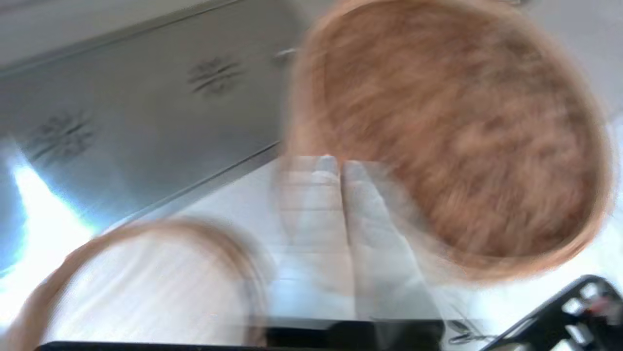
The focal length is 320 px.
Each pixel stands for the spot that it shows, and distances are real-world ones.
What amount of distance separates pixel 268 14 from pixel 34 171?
20.90 inches

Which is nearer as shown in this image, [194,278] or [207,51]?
[194,278]

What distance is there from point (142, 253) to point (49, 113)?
12.32 inches

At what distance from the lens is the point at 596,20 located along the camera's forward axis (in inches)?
29.49

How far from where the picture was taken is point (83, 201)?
48.8 centimetres

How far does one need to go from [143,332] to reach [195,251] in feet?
0.381

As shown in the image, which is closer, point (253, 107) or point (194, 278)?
point (194, 278)

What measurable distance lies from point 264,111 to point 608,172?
500mm

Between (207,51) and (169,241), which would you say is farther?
(207,51)

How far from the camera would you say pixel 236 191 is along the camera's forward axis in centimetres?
52.4

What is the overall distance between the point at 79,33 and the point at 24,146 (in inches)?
9.34

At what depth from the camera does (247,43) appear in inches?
25.95

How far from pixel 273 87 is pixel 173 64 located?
196mm

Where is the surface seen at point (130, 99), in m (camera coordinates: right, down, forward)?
(-0.322, -0.144, 0.559)

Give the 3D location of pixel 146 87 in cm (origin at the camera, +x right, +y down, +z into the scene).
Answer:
(-30.2, -16.9, 57.3)

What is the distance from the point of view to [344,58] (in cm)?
27.7

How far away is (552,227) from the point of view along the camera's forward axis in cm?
23.8

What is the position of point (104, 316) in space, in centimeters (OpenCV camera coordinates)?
(-26.6, 17.4, 40.2)

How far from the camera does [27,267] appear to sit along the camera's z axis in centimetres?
44.4

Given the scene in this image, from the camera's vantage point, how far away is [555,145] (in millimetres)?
268

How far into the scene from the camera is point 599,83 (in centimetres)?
65.4
